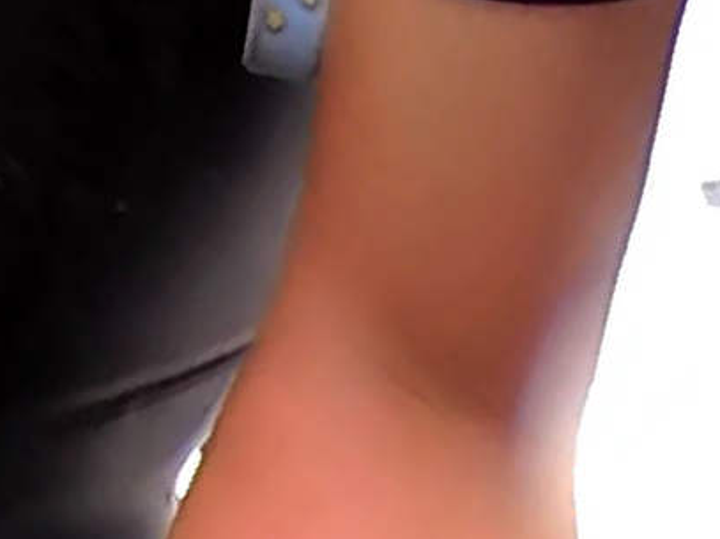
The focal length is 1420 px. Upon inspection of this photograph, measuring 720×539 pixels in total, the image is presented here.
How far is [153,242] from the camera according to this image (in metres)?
0.392

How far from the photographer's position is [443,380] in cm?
29.3

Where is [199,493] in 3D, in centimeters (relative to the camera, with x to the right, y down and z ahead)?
(-3.6, 4.9, 31.2)

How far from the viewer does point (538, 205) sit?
29.1 centimetres

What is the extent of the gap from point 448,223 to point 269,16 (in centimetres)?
6.6

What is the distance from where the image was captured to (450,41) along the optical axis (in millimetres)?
279

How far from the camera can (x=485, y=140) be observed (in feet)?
0.935

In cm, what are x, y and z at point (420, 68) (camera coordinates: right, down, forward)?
(1.2, -4.1, 28.5)

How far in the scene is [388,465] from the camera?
288 millimetres

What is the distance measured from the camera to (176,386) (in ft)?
1.442

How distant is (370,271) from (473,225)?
0.024 m

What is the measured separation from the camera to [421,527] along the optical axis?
0.943 feet

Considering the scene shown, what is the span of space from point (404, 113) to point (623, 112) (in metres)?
0.045

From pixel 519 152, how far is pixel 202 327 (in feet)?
0.559

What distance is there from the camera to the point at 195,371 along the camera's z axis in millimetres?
446

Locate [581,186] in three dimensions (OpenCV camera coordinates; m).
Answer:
(0.045, -0.017, 0.293)

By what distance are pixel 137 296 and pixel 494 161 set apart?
0.148m

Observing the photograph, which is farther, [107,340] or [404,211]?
[107,340]

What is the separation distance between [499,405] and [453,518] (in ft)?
0.084

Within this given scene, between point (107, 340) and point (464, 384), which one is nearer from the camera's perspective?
point (464, 384)
